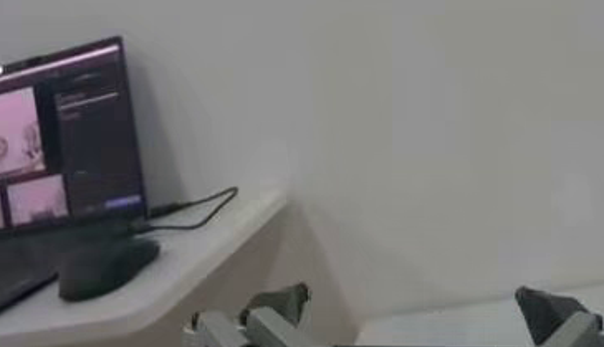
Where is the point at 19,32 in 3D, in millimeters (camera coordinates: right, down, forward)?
(-405, -206, 863)

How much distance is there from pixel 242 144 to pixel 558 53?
0.434m

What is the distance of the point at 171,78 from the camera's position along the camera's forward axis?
0.795 metres

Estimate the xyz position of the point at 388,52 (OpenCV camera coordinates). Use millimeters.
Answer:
(110, -154, 681)

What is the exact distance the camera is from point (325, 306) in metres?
0.792

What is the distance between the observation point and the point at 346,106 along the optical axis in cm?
71.6

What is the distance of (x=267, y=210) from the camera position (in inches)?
27.20

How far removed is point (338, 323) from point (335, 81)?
344mm

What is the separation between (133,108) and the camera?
2.560 feet

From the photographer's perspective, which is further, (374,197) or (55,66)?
(55,66)

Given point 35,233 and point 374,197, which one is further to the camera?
point 35,233

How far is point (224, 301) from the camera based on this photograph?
2.782 ft

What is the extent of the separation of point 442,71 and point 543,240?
0.827 feet

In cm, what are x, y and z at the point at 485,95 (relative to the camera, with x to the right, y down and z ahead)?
(22.8, -9.8, 64.9)

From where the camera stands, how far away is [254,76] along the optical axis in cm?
75.2

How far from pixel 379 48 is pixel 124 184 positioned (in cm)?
38.8

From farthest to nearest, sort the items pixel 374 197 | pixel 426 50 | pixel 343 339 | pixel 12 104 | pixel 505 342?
pixel 12 104
pixel 343 339
pixel 374 197
pixel 426 50
pixel 505 342

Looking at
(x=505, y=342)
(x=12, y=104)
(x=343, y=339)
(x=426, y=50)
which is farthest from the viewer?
(x=12, y=104)

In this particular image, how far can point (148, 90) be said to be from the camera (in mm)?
812

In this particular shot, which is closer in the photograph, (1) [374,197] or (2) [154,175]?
(1) [374,197]

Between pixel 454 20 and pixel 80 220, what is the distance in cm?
57.1

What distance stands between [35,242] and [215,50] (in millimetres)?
349

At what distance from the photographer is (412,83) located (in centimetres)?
67.8
